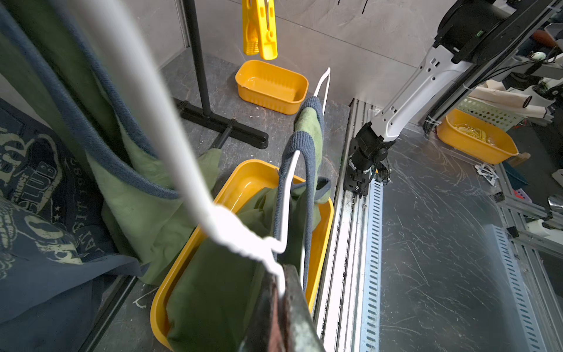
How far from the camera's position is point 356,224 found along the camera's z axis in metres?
0.520

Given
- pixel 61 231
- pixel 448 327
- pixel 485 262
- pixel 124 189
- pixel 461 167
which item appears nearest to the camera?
pixel 124 189

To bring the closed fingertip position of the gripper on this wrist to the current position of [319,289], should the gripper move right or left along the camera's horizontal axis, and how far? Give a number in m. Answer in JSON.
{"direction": "right", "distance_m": 0.084}

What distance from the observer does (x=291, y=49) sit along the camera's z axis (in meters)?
0.755

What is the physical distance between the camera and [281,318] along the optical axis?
67 millimetres

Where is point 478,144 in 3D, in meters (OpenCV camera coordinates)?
(0.692, -0.078, 0.689)

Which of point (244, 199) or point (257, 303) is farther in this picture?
point (244, 199)

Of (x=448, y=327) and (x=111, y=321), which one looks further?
(x=448, y=327)

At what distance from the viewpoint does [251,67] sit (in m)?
0.743

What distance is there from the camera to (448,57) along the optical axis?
0.334m

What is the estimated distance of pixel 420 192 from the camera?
607mm

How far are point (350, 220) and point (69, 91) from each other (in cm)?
54.1

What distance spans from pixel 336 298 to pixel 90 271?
418 mm

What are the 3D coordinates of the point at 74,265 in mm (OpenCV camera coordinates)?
(-186, 82, 177)

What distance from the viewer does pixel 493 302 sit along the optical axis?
46.7cm

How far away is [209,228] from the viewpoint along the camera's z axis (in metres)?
0.063

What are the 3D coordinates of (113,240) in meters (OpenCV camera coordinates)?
(-0.253, 0.103, 0.297)

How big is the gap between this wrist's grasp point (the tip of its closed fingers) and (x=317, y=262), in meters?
0.329

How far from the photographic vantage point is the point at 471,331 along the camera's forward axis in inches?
16.83

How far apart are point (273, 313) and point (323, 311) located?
0.422 meters

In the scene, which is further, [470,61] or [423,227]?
[423,227]

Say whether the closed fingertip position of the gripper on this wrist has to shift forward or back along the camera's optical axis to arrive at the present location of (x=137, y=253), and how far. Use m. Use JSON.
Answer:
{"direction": "forward", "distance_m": 0.163}

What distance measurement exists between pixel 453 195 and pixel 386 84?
0.420 m

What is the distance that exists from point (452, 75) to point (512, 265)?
53.7 centimetres

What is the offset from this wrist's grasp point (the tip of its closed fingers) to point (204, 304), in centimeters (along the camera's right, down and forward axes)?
(-12.3, 15.4, 22.0)

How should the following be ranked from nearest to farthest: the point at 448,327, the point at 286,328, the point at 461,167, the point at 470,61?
the point at 286,328
the point at 470,61
the point at 448,327
the point at 461,167

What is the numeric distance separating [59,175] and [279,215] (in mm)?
374
